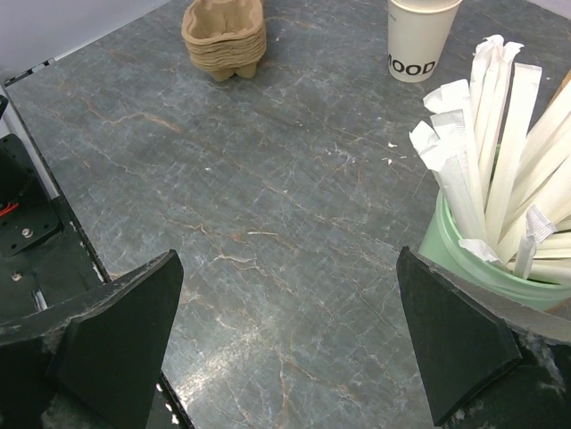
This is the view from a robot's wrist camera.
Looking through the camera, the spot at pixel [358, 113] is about 50.0 centimetres away.
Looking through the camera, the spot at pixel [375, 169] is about 45.1 centimetres away.
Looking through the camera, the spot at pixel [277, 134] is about 49.8 centimetres away.
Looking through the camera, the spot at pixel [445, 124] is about 19.4 centimetres away.
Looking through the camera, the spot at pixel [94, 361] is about 8.5 centimetres away.
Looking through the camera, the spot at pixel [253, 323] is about 37.7 centimetres away.
